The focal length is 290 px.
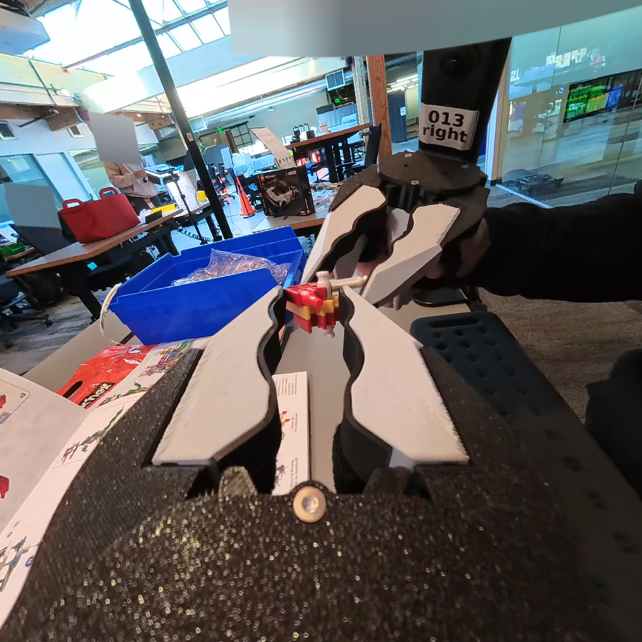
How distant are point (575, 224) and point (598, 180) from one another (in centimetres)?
385.7

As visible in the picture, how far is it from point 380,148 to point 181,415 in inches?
154.84

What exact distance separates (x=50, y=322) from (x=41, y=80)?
15.945ft

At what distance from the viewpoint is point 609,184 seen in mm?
2760

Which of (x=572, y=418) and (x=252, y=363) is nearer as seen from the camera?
(x=252, y=363)

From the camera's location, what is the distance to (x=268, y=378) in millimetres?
82

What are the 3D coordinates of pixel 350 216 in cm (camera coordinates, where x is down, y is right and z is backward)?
(-6.7, 1.9, -18.5)

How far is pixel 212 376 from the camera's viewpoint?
0.083 meters

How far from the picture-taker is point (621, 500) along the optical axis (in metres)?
0.171

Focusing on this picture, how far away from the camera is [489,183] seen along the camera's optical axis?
3.578 metres

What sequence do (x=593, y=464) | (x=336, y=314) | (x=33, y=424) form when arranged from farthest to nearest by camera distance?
(x=33, y=424) → (x=593, y=464) → (x=336, y=314)

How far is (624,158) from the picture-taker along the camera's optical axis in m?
3.017

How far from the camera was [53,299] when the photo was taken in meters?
3.720

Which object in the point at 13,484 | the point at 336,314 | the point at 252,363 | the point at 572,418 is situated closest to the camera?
the point at 252,363

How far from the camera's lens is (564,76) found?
2.922m

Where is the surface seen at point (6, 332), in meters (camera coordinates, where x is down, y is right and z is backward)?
(0.119, -3.425, -3.074)

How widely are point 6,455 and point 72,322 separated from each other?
3593 mm

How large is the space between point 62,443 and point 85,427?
0.083 feet

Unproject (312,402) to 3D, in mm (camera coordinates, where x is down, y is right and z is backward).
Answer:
(87, -9, -311)

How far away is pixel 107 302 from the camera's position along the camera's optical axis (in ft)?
1.442

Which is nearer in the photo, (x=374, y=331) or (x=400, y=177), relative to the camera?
(x=374, y=331)

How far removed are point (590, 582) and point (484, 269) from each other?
0.740 feet
